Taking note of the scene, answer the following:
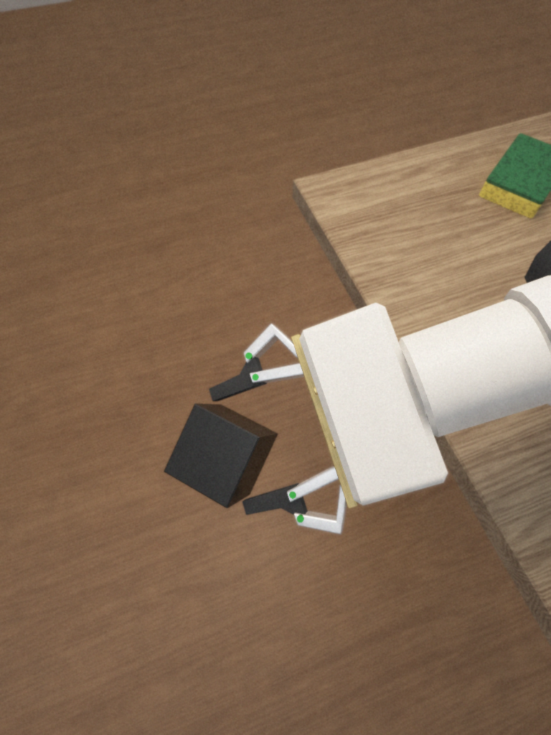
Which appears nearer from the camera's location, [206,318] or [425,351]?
[425,351]

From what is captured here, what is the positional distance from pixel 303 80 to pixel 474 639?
90.19 inches

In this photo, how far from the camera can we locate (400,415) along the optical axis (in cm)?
25.4

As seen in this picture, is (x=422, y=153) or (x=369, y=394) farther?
(x=422, y=153)

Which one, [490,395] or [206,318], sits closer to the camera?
[490,395]

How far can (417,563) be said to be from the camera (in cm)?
111.8

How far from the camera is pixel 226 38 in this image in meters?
2.277

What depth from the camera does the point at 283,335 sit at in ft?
0.952

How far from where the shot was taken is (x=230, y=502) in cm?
27.2

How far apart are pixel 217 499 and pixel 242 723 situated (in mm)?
982

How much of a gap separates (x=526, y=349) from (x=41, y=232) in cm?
179.4

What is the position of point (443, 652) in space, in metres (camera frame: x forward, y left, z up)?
(1.029, -0.390, -0.660)

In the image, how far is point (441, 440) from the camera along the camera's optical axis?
1.325ft

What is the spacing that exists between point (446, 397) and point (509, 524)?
0.621 ft

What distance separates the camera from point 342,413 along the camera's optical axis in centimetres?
26.2

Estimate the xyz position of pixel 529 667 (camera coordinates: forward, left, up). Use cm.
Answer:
(101.6, -58.2, -68.6)

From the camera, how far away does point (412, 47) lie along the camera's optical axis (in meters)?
2.244
